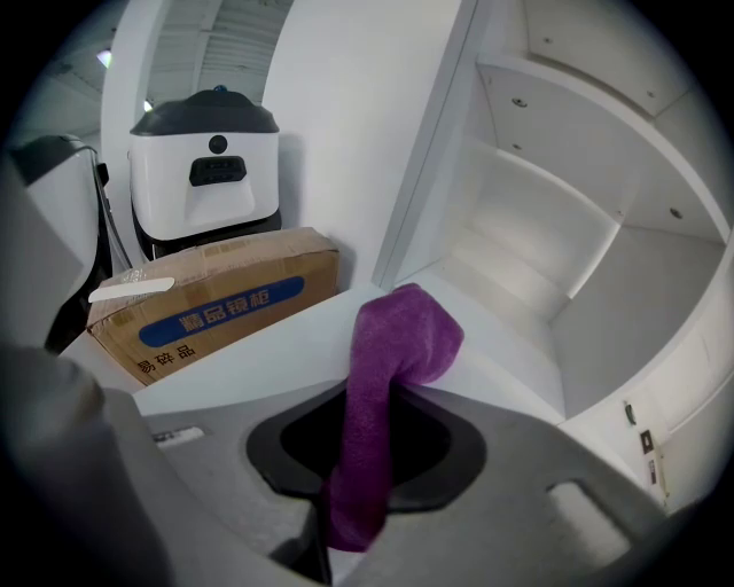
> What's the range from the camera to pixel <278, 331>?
128 mm
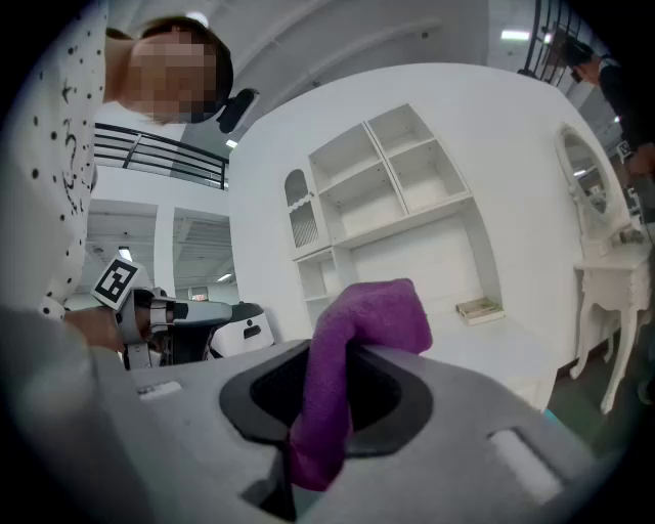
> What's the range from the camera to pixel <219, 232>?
2612 mm
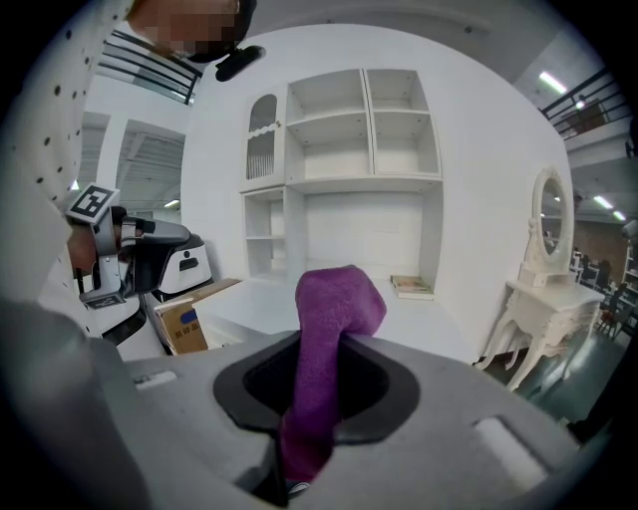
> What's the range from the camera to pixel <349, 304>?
103 mm
